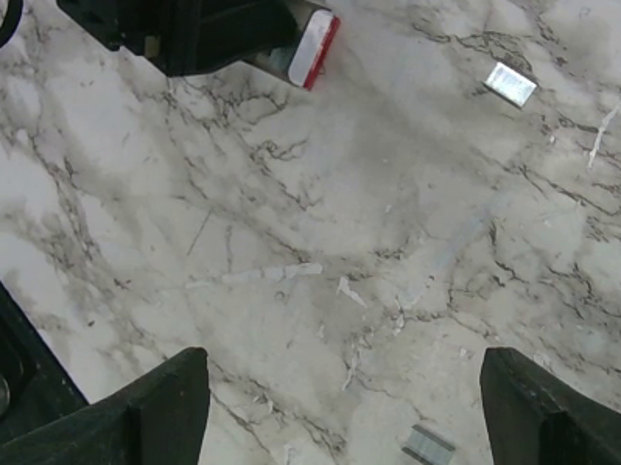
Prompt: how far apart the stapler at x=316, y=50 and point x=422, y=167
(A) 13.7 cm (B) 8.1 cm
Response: B

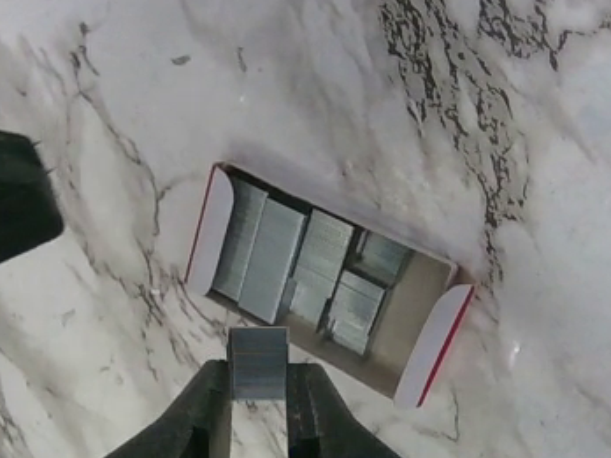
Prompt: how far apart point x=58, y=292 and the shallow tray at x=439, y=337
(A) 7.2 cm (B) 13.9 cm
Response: B

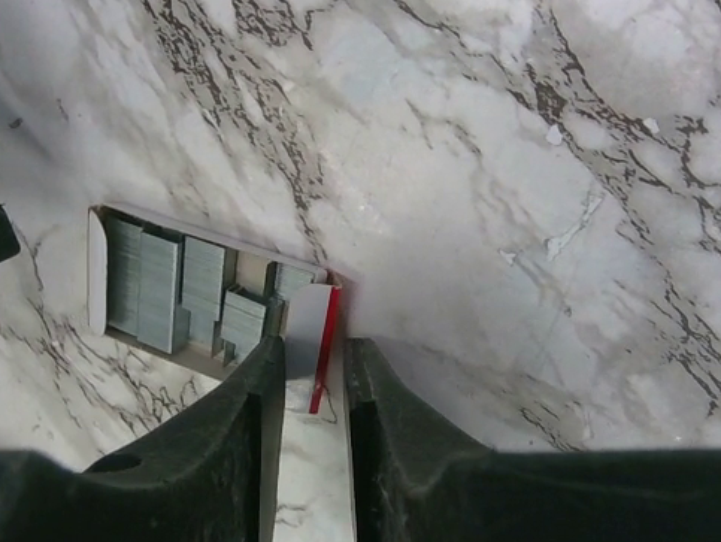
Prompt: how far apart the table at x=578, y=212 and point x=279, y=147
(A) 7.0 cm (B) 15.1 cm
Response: A

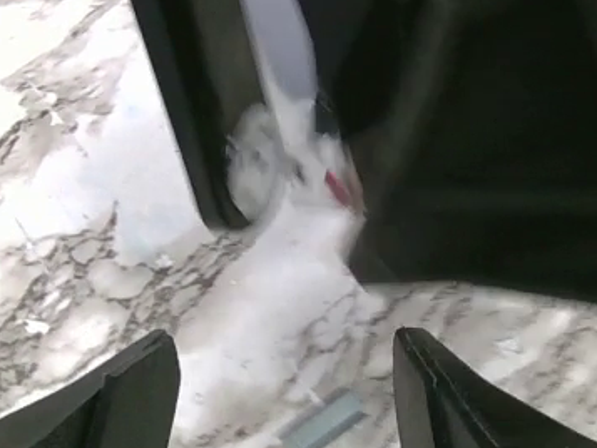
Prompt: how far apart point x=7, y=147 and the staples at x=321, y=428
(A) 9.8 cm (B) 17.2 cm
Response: B

